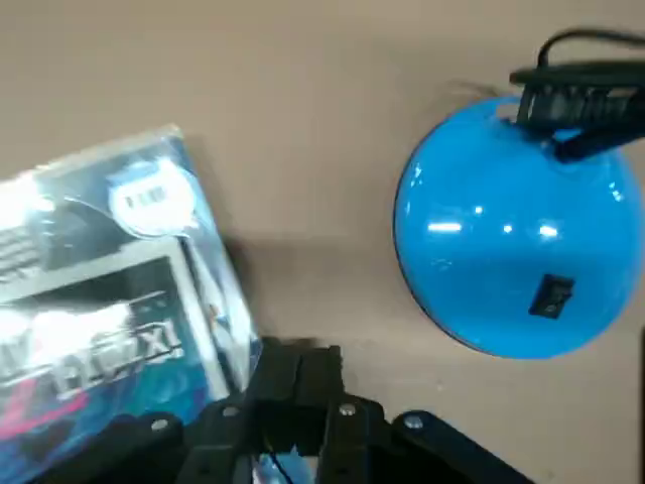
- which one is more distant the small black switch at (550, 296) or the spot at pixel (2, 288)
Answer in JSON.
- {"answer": "small black switch at (550, 296)"}
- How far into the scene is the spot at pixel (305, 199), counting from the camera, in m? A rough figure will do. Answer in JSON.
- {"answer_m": 0.19}
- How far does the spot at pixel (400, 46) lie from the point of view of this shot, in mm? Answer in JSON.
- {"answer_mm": 207}
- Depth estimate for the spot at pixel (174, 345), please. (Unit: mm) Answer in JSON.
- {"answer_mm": 165}
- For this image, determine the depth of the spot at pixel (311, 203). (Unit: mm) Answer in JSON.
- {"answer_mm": 195}
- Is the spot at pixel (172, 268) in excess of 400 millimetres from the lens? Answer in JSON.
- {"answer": false}
